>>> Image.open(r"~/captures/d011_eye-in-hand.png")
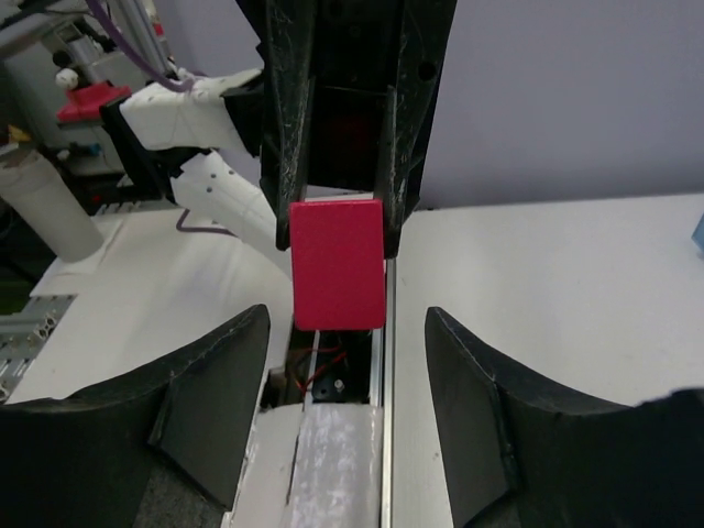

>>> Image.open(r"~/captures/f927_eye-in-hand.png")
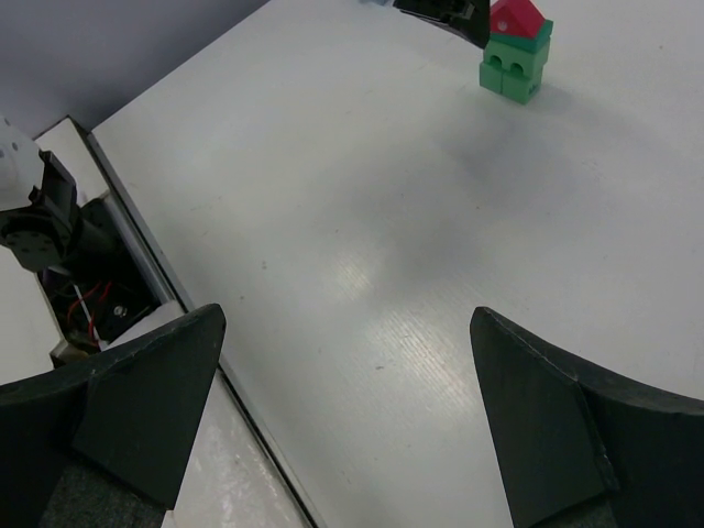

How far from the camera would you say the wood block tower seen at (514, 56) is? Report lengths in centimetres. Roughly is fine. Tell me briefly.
About 43 cm from the camera.
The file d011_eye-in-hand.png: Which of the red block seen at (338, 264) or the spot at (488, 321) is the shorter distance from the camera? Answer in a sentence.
It looks like the red block seen at (338, 264) is nearer.
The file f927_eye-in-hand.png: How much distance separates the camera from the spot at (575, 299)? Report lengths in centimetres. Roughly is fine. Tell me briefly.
36 cm or so.
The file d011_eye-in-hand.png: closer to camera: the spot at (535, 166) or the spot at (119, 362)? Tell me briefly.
The spot at (119, 362).
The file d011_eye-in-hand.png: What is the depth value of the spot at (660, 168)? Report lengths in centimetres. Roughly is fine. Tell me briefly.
70 cm, roughly.
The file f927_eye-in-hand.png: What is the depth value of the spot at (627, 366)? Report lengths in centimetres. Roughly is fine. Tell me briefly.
It's roughly 33 cm from the lens.
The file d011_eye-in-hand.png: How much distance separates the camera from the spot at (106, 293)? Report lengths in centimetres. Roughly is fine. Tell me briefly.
About 70 cm from the camera.
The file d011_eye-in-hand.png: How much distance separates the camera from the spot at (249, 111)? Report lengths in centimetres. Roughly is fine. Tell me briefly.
Roughly 33 cm.
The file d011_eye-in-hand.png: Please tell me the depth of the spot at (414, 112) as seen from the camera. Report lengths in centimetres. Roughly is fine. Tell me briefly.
It's about 17 cm away.
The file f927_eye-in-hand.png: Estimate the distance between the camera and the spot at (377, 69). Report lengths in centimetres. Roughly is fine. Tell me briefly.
Somewhere near 54 cm.
